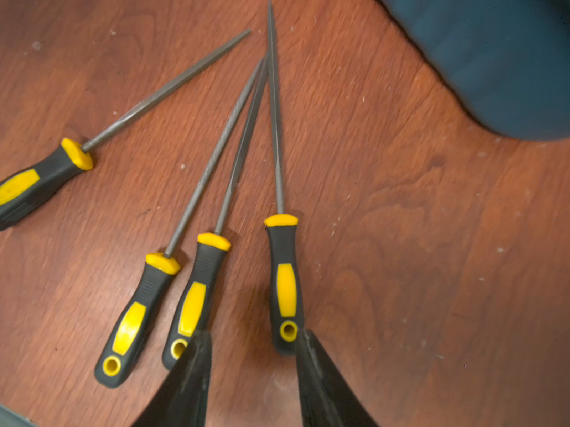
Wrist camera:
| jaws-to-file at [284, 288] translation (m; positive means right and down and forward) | 0.011, -0.007, 0.023 |
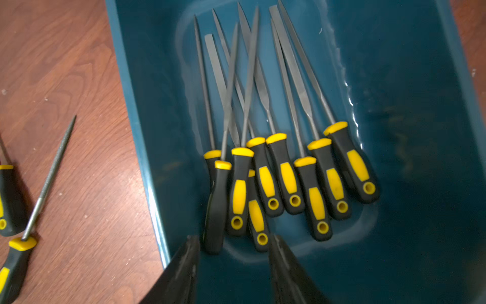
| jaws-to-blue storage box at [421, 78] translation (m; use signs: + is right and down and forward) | 0.104, -0.079, 0.042 |
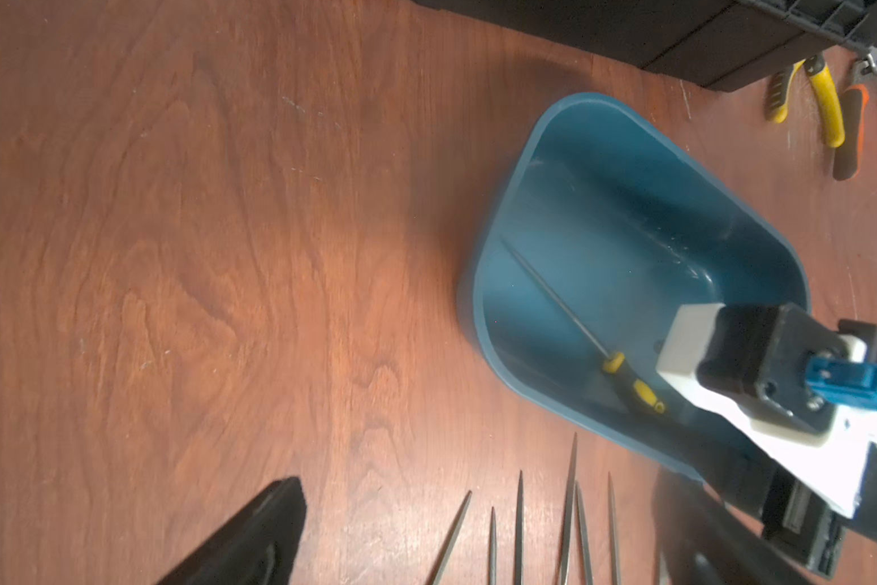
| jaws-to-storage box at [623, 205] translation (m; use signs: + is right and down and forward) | 0.104, 0.000, 0.210 |
